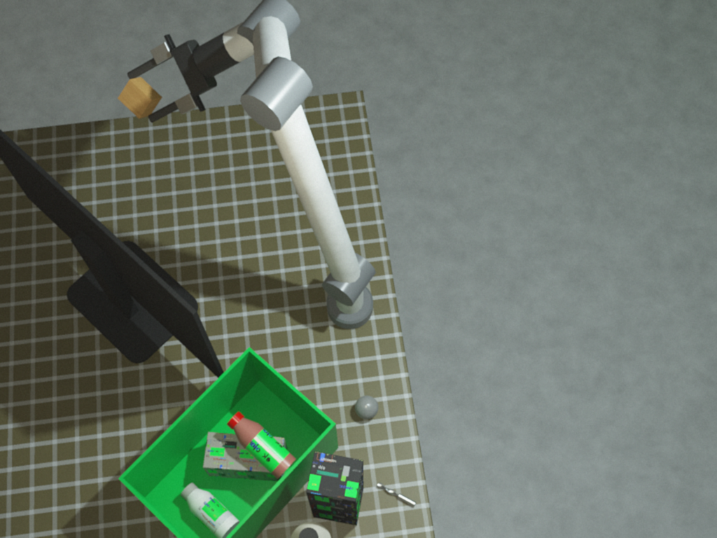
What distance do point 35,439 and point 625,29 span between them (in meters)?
2.415

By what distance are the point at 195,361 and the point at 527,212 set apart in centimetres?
148.0

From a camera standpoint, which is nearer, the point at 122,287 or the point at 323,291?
the point at 122,287

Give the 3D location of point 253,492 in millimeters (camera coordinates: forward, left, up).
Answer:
(1675, 187, -396)

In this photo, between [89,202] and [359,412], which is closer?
[359,412]

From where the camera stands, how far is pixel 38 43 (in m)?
3.225

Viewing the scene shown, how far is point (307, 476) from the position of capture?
1.651 meters

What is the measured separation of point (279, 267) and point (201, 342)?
374mm

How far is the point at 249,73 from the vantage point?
316.8cm

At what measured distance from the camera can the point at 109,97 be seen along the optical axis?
3.134m

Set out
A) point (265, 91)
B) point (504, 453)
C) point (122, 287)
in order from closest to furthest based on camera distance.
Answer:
point (265, 91), point (122, 287), point (504, 453)

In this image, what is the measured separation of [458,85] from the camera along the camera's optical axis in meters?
3.143

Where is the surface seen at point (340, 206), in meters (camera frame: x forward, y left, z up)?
(1.910, 0.036, 0.127)

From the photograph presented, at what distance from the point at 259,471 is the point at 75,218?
1.719 feet

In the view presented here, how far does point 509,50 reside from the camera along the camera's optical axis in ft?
10.503

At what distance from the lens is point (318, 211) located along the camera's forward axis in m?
1.463

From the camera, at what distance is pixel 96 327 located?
1.797 metres
